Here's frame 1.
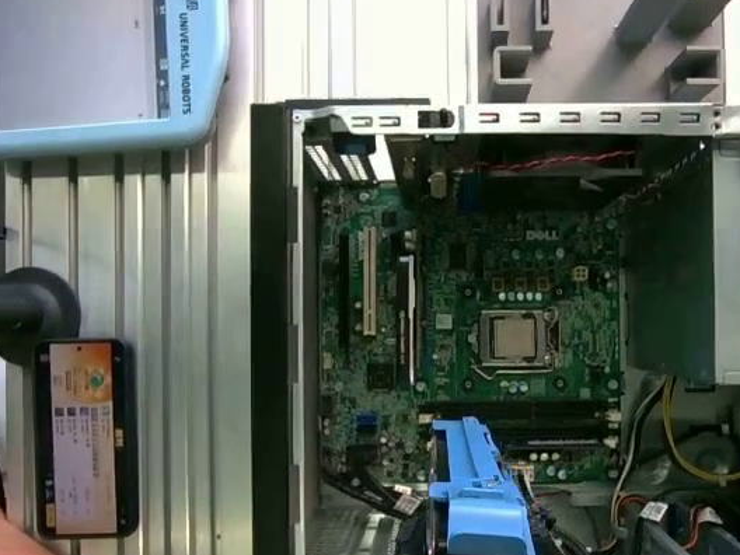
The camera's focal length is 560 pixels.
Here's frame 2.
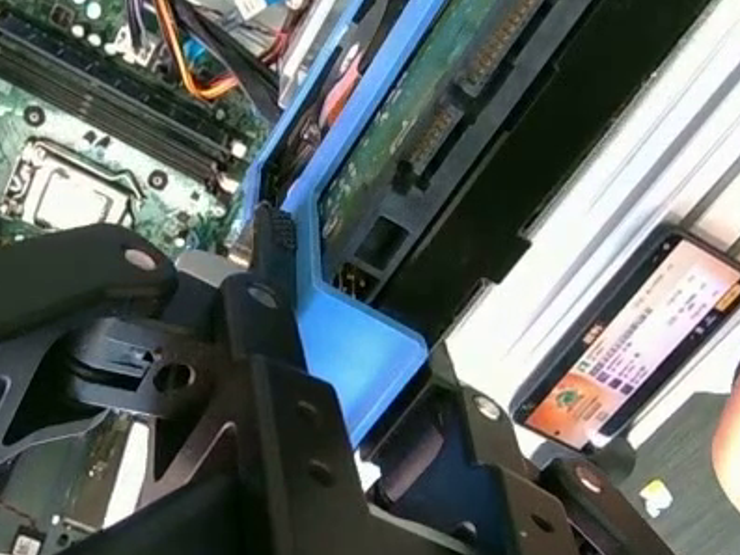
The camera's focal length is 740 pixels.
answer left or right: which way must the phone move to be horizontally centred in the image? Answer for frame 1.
Right.

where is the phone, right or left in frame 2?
Right.

